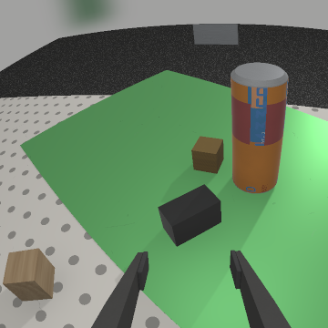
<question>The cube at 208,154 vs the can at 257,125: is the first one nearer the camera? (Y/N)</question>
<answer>N</answer>
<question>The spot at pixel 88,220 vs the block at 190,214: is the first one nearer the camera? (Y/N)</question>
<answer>N</answer>
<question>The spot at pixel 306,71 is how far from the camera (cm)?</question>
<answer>241.4</answer>
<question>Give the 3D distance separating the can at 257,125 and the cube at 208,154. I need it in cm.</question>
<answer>9.1</answer>
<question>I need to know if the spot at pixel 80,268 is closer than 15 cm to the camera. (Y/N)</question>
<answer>N</answer>
